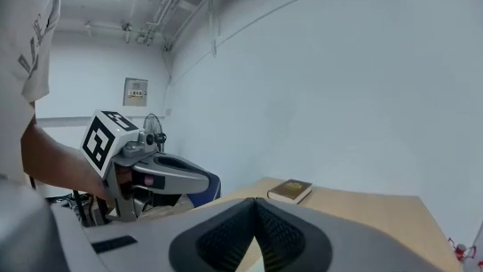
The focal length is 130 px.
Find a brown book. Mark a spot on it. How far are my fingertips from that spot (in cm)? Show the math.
Where the fingertips would meet: pixel (248, 196), depth: about 10.7 cm
Brown book: pixel (290, 191), depth: about 64.9 cm
Ahead = object depth - fingertip depth = 64.9 - 10.7 = 54.2 cm
Right of the fingertips: about 18.3 cm
Down from the fingertips: about 24.6 cm
Straight-line distance = sqrt(ahead^2 + right^2 + down^2) = sqrt(54.2^2 + 18.3^2 + 24.6^2) = 62.3 cm
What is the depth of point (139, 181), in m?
0.141
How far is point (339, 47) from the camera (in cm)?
65.8
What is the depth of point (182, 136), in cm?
206.3
